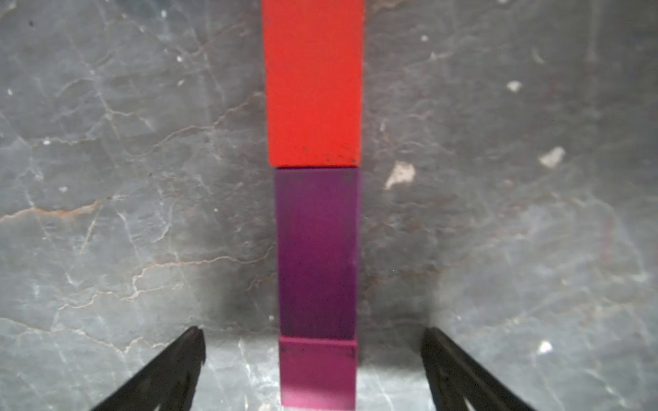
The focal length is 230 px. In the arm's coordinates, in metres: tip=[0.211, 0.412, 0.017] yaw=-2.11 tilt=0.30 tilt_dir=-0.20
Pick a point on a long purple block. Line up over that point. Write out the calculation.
Long purple block: pixel (316, 252)
Spot straight below the gripper: (320, 337)
Gap right in the image ≈ -0.001 m
Gap up in the image ≈ 0.038 m
Image right, in the arm's axes = (cos(yaw), sin(yaw)) = (cos(-2.11), sin(-2.11)) = (-0.513, -0.858)
Image up, in the arm's axes = (-sin(yaw), cos(yaw)) = (0.858, -0.513)
Move = gap right × image right + gap up × image up = -0.001 × (-0.513, -0.858) + 0.038 × (0.858, -0.513) = (0.033, -0.019) m
New position = tip + move = (0.211, 0.412) + (0.033, -0.019) = (0.244, 0.393) m
Distance to move = √(0.033² + (-0.019)²) = 0.038 m
Lined up before the move (within 0.02 m)? 0.038 ≥ 0.02, so no
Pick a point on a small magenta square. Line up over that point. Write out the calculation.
Small magenta square: pixel (317, 370)
Spot straight below the gripper: (320, 337)
Gap right in the image ≈ 0.000 m
Gap up in the image ≈ -0.006 m
Image right, in the arm's axes = (cos(yaw), sin(yaw)) = (cos(-2.11), sin(-2.11)) = (-0.513, -0.858)
Image up, in the arm's axes = (-sin(yaw), cos(yaw)) = (0.858, -0.513)
Move = gap right × image right + gap up × image up = 0.000 × (-0.513, -0.858) + (-0.006) × (0.858, -0.513) = (-0.005, 0.003) m
New position = tip + move = (0.211, 0.412) + (-0.005, 0.003) = (0.206, 0.415) m
Distance to move = √((-0.005)² + 0.003²) = 0.006 m
Lined up before the move (within 0.02 m)? 0.006 < 0.02, so yes
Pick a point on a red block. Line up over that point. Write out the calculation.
Red block: pixel (313, 81)
Spot straight below the gripper: (320, 337)
Gap right in the image ≈ -0.002 m
Gap up in the image ≈ 0.089 m
Image right, in the arm's axes = (cos(yaw), sin(yaw)) = (cos(-2.11), sin(-2.11)) = (-0.513, -0.858)
Image up, in the arm's axes = (-sin(yaw), cos(yaw)) = (0.858, -0.513)
Move = gap right × image right + gap up × image up = -0.002 × (-0.513, -0.858) + 0.089 × (0.858, -0.513) = (0.077, -0.044) m
New position = tip + move = (0.211, 0.412) + (0.077, -0.044) = (0.288, 0.368) m
Distance to move = √(0.077² + (-0.044)²) = 0.089 m
Lined up before the move (within 0.02 m)? 0.089 ≥ 0.02, so no
